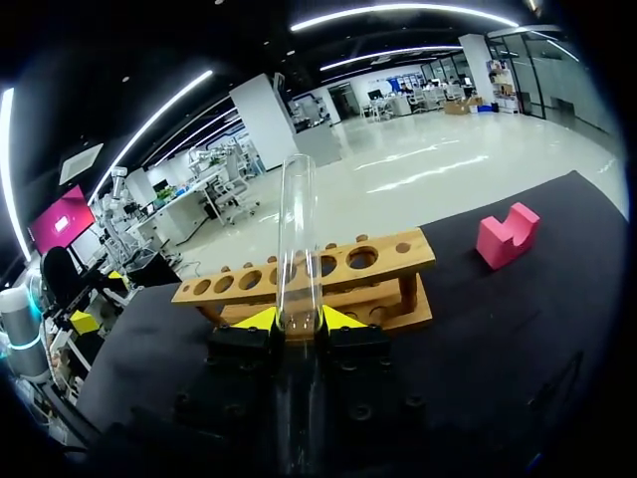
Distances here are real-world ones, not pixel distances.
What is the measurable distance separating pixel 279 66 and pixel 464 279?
534.1 centimetres

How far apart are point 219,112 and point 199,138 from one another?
3.177 ft

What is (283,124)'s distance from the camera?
4343mm

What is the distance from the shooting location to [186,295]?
17.8 cm

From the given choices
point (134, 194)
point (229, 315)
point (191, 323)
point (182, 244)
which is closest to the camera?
point (229, 315)

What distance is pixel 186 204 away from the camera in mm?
3348

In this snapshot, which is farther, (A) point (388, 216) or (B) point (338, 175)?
(B) point (338, 175)

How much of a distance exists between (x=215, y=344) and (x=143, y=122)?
4714 mm

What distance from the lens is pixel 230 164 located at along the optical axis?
3009 mm

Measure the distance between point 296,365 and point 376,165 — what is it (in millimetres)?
3028

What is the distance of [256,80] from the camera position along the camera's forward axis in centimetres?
377.4

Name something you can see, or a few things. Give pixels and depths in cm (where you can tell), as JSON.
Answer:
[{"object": "pink block", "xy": [509, 236]}, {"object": "tube", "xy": [297, 239], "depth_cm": 11.0}, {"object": "wooden rack", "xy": [367, 265]}]

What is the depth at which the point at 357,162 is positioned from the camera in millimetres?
3114

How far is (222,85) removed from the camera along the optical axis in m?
3.50

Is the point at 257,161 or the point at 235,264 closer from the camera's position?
the point at 235,264

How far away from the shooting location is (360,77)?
495.7 centimetres

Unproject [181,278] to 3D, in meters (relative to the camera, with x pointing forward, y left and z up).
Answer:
(2.152, 1.471, -0.556)

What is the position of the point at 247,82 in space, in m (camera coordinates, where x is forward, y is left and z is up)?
(3.796, 1.329, 3.424)
